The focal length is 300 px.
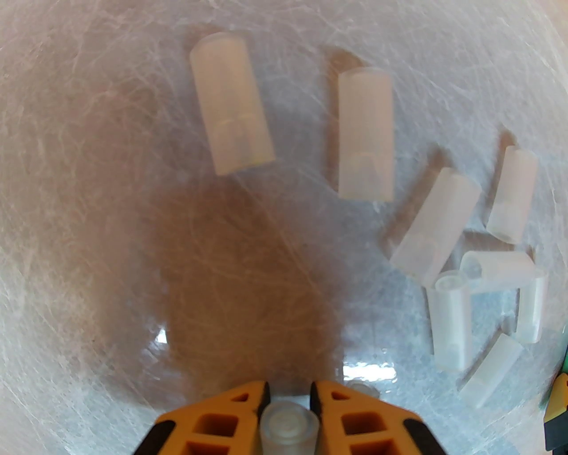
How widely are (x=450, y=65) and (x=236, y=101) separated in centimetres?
7.9

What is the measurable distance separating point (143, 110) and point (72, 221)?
4.0 cm

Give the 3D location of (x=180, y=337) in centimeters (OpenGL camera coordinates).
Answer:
(-3.1, -3.0, -8.4)

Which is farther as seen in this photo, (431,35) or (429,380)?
(429,380)

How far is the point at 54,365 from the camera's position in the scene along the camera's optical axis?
0.080 meters

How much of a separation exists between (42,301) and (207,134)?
0.267 feet

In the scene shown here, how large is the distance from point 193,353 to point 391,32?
0.124 meters

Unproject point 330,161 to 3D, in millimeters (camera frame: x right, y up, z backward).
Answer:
(14, 22, -81)

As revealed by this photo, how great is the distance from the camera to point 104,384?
8.4 centimetres

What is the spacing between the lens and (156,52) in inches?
2.69

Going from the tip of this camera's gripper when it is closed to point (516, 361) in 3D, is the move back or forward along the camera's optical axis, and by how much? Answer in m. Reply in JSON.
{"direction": "forward", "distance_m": 0.021}

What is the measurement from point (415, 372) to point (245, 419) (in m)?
0.071

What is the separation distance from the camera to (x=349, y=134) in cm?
7.6

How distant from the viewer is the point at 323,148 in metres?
0.080

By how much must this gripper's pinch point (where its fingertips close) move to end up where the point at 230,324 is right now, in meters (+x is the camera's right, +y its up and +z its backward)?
(-0.010, 0.020, 0.006)

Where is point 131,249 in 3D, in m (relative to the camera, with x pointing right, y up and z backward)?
(-0.043, -0.003, -0.078)

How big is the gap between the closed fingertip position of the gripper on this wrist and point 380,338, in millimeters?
40

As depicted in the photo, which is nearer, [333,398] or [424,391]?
[333,398]

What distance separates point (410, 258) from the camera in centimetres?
8.5

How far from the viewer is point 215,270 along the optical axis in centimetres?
8.2

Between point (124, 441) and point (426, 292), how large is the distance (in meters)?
0.136

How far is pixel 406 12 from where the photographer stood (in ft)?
0.245

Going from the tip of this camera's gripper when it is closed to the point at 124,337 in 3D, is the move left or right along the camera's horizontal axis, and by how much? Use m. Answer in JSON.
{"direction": "left", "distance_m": 0.046}

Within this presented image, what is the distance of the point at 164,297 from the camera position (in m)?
0.082

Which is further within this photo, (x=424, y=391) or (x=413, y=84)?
(x=424, y=391)
